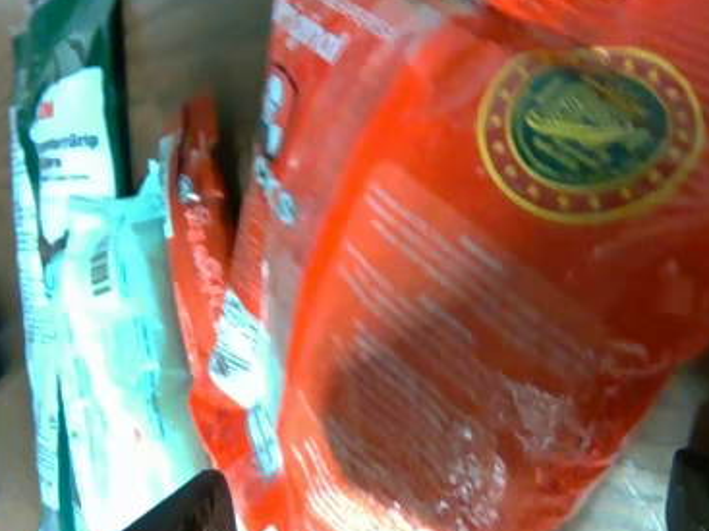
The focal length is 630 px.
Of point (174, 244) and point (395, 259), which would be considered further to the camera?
point (174, 244)

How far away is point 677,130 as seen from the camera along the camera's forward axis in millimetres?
74

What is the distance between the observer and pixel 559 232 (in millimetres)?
75

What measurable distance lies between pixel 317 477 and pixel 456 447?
3.1cm

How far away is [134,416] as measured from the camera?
0.674ft

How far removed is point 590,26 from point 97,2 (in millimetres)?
220

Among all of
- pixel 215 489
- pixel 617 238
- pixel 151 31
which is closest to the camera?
pixel 617 238

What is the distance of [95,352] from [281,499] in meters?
0.118

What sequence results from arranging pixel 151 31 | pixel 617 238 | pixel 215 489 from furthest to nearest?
pixel 151 31, pixel 215 489, pixel 617 238

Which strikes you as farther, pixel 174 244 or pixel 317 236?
pixel 174 244

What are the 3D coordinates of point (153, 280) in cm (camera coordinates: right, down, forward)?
(-6.0, 0.5, 20.0)

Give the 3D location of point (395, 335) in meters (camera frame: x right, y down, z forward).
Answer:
(0.006, 0.010, 0.093)

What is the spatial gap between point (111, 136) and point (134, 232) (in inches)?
2.42

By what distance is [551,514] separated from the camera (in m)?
0.086

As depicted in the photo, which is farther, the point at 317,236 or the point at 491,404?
the point at 317,236

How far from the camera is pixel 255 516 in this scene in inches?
5.45

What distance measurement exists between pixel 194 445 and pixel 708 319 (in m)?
0.161

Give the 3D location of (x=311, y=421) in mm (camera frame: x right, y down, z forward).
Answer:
(-7, 27, 107)

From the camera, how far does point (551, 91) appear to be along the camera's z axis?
0.080 meters

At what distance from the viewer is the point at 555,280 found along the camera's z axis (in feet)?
0.248

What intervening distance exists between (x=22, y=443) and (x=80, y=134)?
9.70 inches

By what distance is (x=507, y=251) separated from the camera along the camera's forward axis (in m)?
0.080

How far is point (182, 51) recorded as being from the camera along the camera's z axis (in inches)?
8.32
